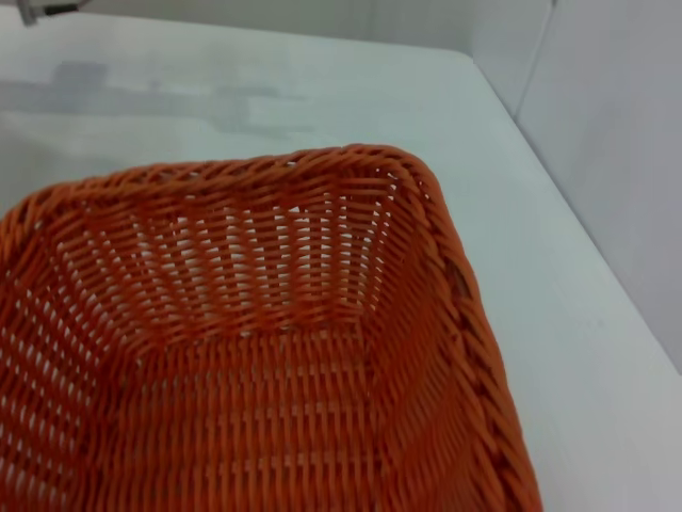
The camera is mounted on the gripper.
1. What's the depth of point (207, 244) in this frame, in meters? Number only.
0.336
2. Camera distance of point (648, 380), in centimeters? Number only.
41.2
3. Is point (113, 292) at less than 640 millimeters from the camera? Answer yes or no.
Yes.
